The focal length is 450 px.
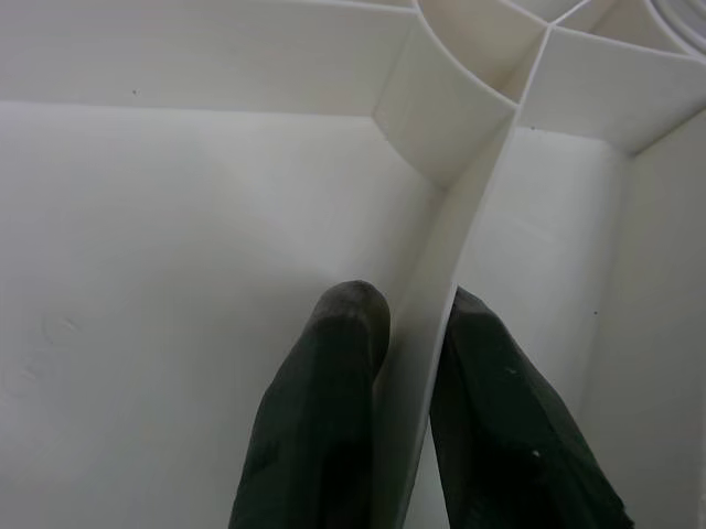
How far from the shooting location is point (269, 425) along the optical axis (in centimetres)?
6.2

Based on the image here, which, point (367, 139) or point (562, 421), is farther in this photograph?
point (367, 139)

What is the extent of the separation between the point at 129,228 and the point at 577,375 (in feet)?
0.39

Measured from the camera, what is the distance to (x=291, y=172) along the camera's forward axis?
12.0cm

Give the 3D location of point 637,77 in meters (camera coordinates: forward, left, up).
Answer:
(0.118, -0.073, 0.049)

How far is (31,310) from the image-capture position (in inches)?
3.77

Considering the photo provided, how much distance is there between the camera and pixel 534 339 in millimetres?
116

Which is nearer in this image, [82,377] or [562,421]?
[562,421]

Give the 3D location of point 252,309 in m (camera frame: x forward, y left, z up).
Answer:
(0.106, 0.026, -0.011)

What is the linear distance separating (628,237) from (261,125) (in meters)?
0.11

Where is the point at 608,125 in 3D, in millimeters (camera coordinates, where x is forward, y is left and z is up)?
(136, -76, 42)

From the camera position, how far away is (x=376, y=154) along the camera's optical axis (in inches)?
5.04

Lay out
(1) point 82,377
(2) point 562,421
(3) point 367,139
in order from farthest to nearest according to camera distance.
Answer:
(3) point 367,139 > (1) point 82,377 > (2) point 562,421

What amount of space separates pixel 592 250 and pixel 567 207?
15 millimetres

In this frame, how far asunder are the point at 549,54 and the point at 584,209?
1.84 inches

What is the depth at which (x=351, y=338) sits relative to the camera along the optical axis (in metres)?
0.07

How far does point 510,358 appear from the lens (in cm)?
6.6

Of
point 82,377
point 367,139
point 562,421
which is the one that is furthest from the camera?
point 367,139

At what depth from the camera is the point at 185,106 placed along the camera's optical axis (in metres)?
0.12

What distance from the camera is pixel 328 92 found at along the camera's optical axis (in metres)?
0.12

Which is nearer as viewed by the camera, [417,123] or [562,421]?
[562,421]
